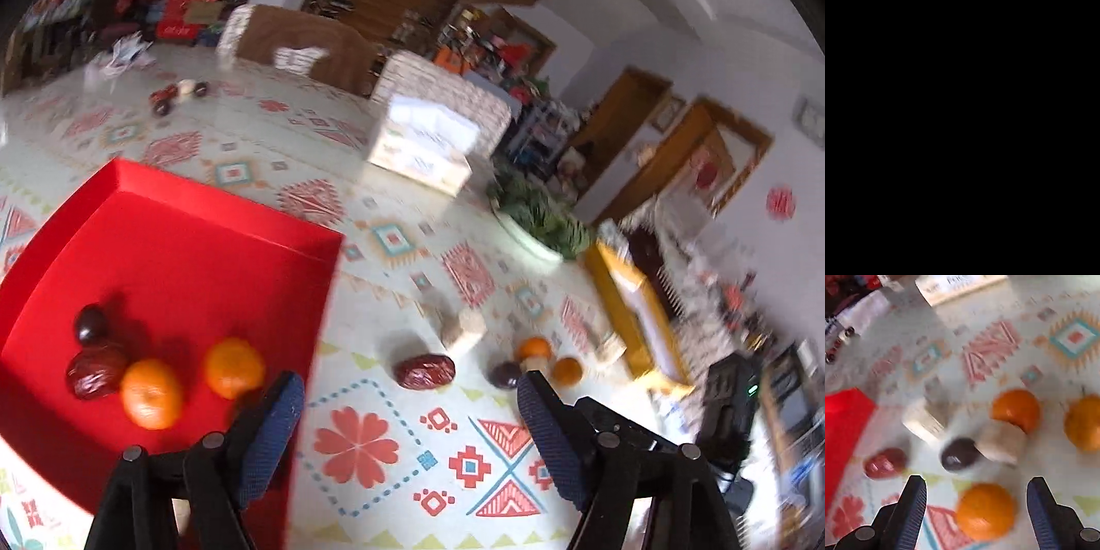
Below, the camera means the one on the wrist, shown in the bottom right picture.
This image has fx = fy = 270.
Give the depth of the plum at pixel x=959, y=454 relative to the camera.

Measured from the camera, the plum at pixel x=959, y=454 is 18 cm away.

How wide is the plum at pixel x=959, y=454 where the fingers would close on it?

The true width of the plum at pixel x=959, y=454 is 3 cm.

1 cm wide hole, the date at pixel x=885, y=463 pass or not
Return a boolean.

False

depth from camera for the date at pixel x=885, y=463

The date at pixel x=885, y=463 has a depth from the camera of 21 cm.

